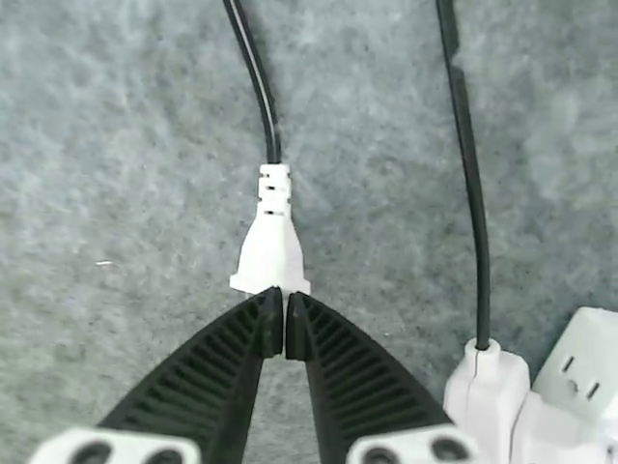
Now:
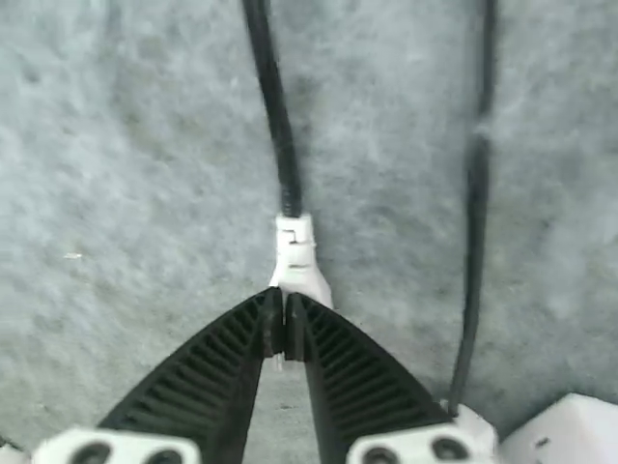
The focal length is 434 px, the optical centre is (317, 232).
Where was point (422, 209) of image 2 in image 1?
[420, 152]
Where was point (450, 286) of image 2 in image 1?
[454, 224]
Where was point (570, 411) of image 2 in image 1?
[583, 328]
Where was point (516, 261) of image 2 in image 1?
[503, 187]
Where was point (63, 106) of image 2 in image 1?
[106, 107]
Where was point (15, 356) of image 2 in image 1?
[30, 403]
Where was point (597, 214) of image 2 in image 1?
[553, 133]
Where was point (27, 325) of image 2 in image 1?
[47, 357]
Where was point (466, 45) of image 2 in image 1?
[430, 13]
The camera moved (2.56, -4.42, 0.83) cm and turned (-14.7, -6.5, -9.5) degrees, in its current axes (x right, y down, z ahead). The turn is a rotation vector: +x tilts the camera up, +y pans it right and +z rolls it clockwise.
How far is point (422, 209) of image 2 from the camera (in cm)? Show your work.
Match in image 1: (420, 152)
Lens distortion: small
With the camera's turn undone = (420, 152) rotated by (14.7, 6.5, 9.5) degrees = (508, 49)
Disparity in y = 49 − 209 = -160 px
Pixels from centre = 49 − 232 = -183 px
Depth = (focal length × move down − pixels from centre × move ahead) / disparity = (434 × (-4.42) − (-183) × 0.83) / (-160) = (-1918.28 − (-151.89)) / (-160) = -1766.39 / (-160) = 11.0 cm
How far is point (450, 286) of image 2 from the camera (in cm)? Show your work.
Match in image 1: (454, 224)
Lens distortion: small
With the camera's turn undone = (454, 224) rotated by (14.7, 6.5, 9.5) degrees = (525, 136)
Disparity in y = 136 − 286 = -150 px
Pixels from centre = 136 − 232 = -96 px
Depth = (focal length × move down − pixels from centre × move ahead) / disparity = (434 × (-4.42) − (-96) × 0.83) / (-150) = (-1918.28 − (-79.68)) / (-150) = -1838.6 / (-150) = 12.3 cm
